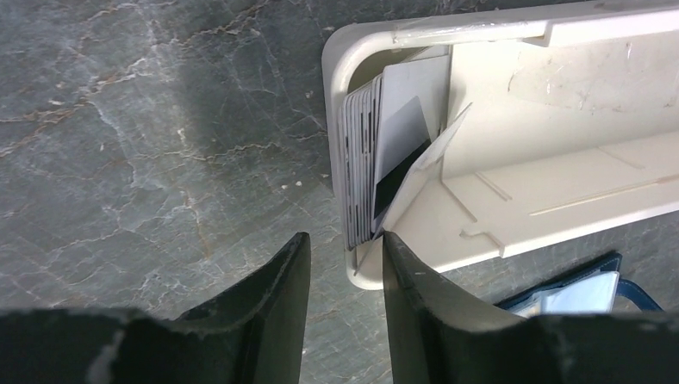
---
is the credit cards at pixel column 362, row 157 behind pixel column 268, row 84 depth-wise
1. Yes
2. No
2.
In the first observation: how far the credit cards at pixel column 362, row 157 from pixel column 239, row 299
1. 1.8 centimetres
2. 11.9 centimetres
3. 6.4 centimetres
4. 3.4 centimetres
3.
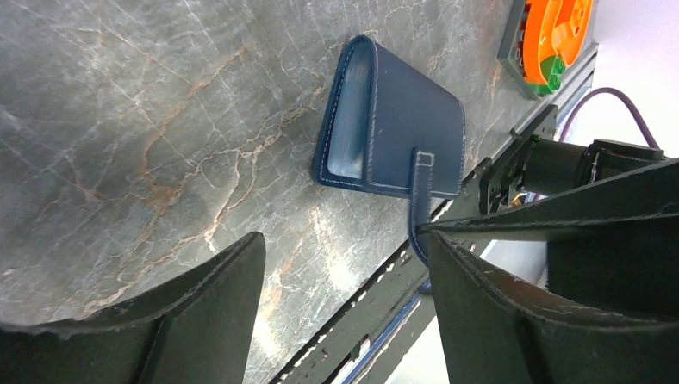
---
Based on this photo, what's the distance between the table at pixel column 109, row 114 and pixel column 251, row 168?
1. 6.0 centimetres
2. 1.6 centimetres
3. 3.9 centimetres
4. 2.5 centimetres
1.
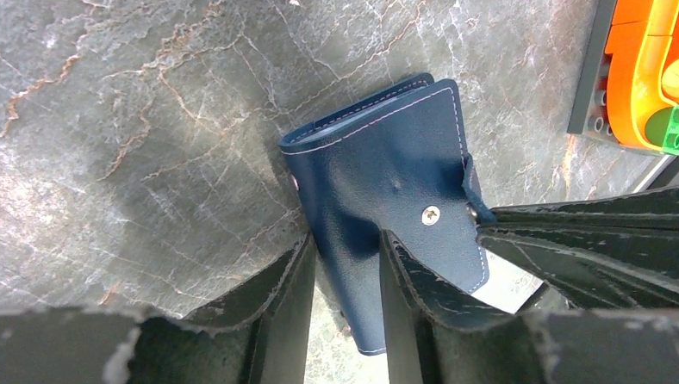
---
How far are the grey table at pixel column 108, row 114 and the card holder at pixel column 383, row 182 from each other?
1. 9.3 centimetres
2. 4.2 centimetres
1.
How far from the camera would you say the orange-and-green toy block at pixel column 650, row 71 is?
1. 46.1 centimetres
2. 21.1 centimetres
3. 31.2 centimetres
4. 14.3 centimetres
2.
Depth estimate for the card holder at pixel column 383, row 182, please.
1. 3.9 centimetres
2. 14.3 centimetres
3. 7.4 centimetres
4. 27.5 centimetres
2.
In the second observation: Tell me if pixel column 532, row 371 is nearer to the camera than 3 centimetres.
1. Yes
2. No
2.
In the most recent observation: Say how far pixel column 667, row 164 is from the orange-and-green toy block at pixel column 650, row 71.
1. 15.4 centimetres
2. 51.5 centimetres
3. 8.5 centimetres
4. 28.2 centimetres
1.
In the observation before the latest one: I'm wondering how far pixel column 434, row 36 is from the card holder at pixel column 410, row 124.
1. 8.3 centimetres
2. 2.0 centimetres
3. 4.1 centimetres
1.
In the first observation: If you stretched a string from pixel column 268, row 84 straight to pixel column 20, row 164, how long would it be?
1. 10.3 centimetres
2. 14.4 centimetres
1.
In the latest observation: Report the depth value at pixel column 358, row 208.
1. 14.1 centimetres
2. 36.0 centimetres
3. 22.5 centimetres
1.
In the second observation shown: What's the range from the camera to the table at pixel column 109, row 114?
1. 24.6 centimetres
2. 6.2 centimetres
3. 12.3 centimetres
3.
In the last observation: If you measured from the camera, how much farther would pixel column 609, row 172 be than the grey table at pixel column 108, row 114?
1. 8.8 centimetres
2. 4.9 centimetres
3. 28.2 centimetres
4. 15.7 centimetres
4.
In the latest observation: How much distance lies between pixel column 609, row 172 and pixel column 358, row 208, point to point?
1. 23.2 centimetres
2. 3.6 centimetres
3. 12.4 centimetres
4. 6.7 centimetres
1.
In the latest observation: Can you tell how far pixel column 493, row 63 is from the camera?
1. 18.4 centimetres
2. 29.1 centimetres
1.
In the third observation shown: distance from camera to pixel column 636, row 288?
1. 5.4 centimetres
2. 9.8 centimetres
2.
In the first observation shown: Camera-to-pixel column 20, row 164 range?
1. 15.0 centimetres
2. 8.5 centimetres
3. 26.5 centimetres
1.
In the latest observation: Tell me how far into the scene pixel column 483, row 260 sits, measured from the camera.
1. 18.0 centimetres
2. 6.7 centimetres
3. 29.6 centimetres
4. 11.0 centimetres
1.
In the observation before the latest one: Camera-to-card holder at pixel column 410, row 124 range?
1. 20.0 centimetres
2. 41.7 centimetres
1.
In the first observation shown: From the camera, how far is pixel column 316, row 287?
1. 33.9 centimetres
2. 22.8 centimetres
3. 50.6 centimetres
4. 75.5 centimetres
2.
